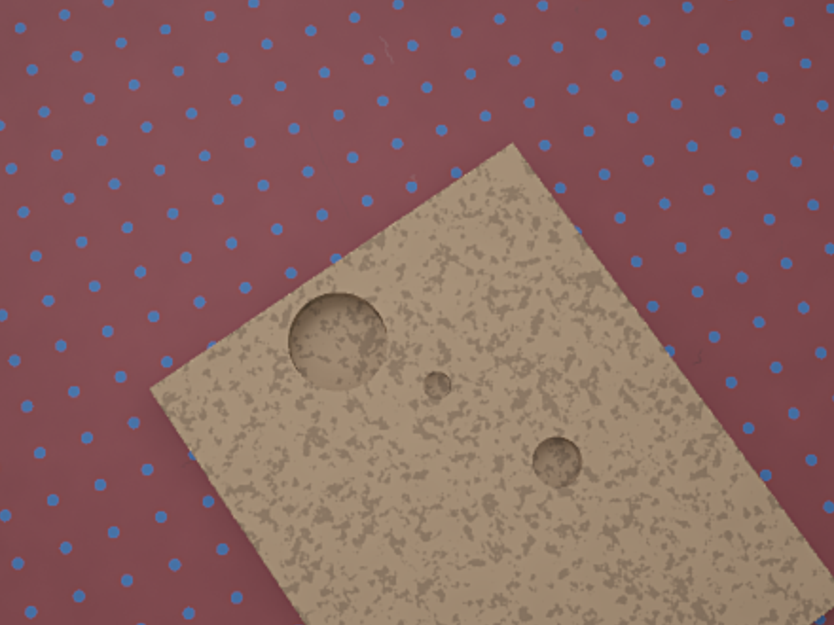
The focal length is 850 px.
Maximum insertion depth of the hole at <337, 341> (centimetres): 0.9 cm
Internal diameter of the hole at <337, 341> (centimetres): 3.3 cm
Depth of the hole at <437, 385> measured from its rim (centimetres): 0.3 cm
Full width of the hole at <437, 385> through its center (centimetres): 0.9 cm
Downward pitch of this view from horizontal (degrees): 81 degrees
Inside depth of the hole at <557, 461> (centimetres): 0.7 cm
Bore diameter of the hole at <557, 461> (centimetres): 1.6 cm
